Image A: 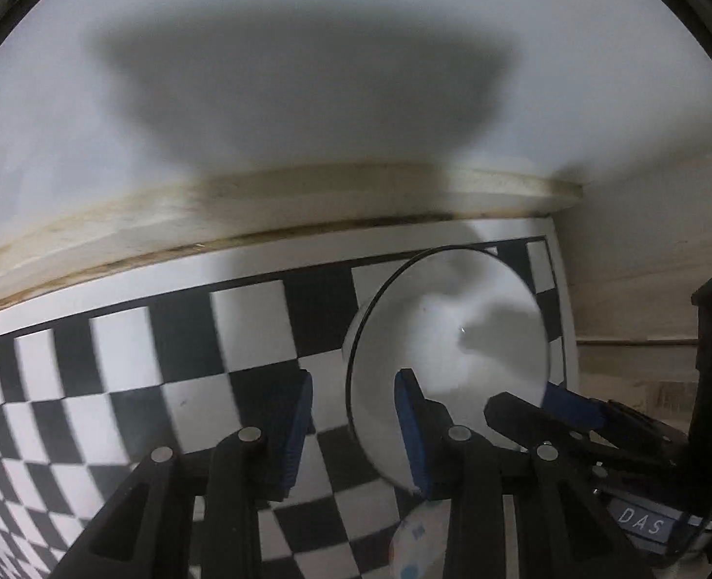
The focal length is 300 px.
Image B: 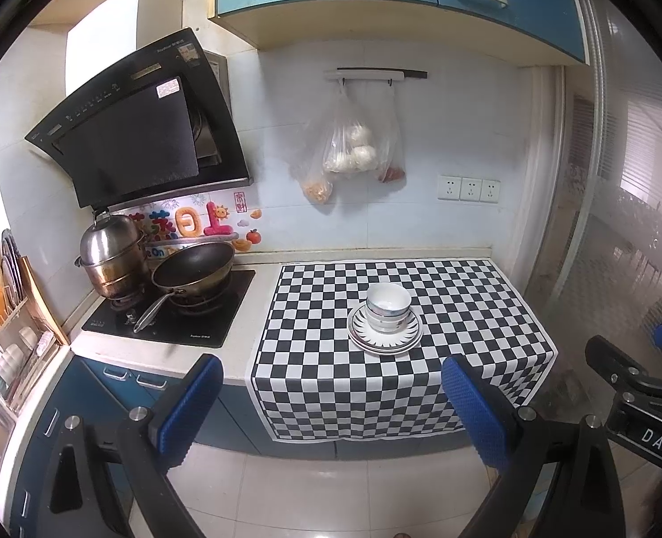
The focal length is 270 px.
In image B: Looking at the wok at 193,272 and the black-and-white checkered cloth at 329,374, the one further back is the wok.
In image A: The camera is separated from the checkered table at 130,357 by 121 millimetres.
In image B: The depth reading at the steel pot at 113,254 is 687 millimetres.
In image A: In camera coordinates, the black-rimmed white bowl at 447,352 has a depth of 160 millimetres.
